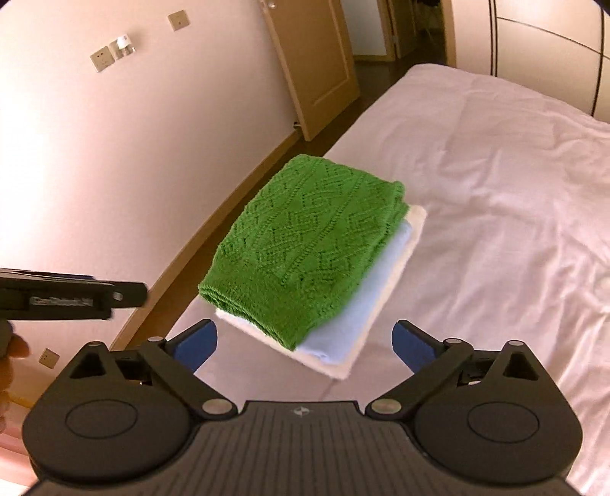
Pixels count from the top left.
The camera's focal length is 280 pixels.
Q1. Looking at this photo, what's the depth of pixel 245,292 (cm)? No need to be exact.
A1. 32 cm.

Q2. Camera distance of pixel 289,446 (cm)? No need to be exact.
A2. 5 cm.

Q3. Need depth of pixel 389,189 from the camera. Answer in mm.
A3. 379 mm.

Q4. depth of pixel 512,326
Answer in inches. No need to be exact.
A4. 13 in.

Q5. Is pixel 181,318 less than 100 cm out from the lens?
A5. Yes.

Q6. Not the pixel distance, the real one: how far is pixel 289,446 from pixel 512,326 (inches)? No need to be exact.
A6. 16 in.

